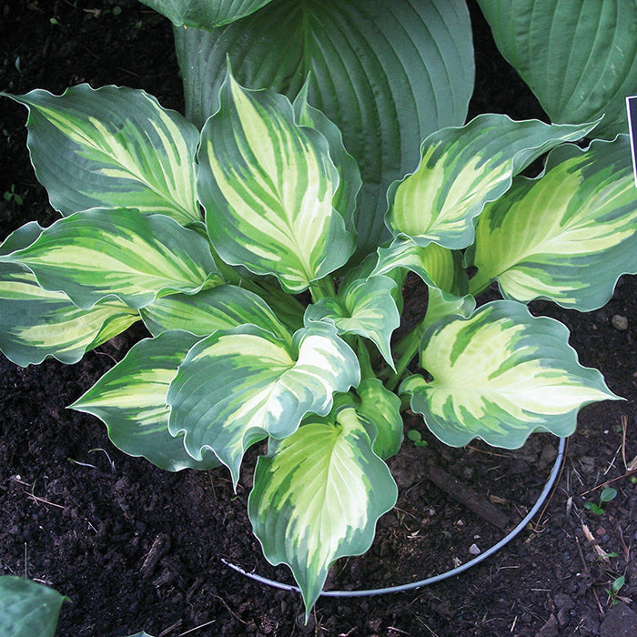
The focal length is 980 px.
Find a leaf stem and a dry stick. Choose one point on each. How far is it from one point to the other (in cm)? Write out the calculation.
Leaf stem: pixel (406, 354), depth: about 75.4 cm
Dry stick: pixel (467, 497), depth: about 77.5 cm
Offset in the image plane: about 12.4 cm
Depth offset = 77.5 - 75.4 = 2.1 cm
Distance = sqrt(offset in the image plane^2 + depth offset^2) = sqrt(12.4^2 + 2.1^2) = 12.6 cm
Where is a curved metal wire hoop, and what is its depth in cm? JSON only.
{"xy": [434, 577], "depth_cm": 74.7}
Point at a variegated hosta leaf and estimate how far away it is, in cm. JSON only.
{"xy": [270, 190], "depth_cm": 69.1}
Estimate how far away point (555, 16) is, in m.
0.691
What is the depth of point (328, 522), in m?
0.649
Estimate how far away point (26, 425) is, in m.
0.798
